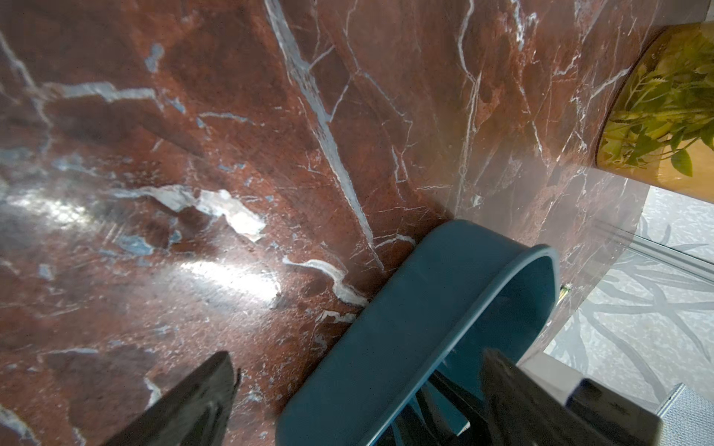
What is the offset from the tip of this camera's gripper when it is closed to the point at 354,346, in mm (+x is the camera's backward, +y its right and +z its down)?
(-71, -1, 27)

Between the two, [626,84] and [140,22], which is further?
[626,84]

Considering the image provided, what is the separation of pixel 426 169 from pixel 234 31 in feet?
0.39

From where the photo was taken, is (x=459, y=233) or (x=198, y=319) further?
(x=459, y=233)

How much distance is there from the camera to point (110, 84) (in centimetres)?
7.6

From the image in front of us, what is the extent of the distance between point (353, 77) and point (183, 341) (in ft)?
0.47

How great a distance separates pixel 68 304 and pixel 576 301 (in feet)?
2.89

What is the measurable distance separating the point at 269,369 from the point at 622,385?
0.92 m

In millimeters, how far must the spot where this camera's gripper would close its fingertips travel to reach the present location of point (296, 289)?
64

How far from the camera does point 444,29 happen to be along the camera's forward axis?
0.415ft

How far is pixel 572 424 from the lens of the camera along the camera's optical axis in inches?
2.37

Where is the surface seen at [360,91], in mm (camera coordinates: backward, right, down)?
(-118, 2, -57)

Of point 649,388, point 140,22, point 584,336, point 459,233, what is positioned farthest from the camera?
point 584,336

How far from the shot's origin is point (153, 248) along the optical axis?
0.10m

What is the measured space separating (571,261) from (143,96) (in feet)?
1.94

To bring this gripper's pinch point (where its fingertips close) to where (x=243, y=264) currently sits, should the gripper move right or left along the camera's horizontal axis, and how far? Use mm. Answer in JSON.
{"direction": "left", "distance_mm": 56}

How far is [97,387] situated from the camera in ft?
0.37

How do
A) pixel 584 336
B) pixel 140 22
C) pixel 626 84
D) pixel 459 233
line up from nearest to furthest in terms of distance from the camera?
pixel 140 22 → pixel 459 233 → pixel 626 84 → pixel 584 336

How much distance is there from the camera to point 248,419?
0.571ft

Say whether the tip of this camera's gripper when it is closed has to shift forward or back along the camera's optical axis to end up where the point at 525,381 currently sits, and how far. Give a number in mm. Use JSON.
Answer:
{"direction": "back", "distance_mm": 20}

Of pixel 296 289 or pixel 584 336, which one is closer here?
pixel 296 289

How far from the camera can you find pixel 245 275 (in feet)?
0.42

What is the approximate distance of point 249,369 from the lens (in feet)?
0.51

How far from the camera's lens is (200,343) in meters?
0.13

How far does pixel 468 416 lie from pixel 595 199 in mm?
371

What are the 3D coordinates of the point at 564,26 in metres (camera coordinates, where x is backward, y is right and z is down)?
(-0.173, 0.144, -0.127)

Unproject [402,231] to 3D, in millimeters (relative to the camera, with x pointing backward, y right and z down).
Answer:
(-175, 33, 6)
